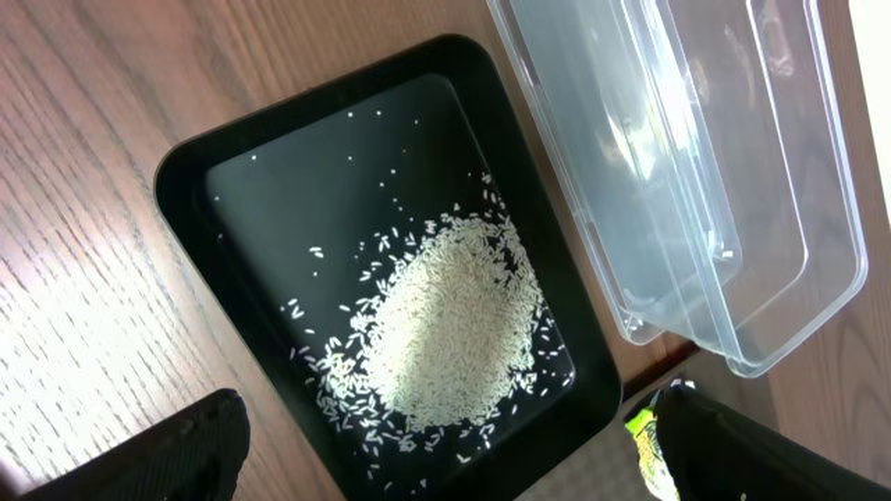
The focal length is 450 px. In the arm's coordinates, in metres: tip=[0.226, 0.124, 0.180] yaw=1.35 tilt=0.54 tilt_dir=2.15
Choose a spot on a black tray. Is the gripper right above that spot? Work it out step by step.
Black tray: at (270, 192)
Spot straight below the gripper: (326, 285)
Offset right in the image ~ -0.029 m
Offset up in the image ~ 0.053 m
Image right, in the arm's axes = (cos(yaw), sin(yaw)) = (cos(1.35), sin(1.35)) = (0.219, 0.976)
Image up, in the arm's axes = (-sin(yaw), cos(yaw)) = (-0.976, 0.219)
Move = offset right * image right + offset up * image up = -0.029 * (0.219, 0.976) + 0.053 * (-0.976, 0.219) = (-0.058, -0.017) m
Goal = tip + move = (0.226, 0.124) + (-0.058, -0.017) = (0.168, 0.107) m
Distance to move = sqrt((-0.058)**2 + (-0.017)**2) = 0.060 m
Lined up (within 0.02 m)? 0.060 >= 0.02, so no
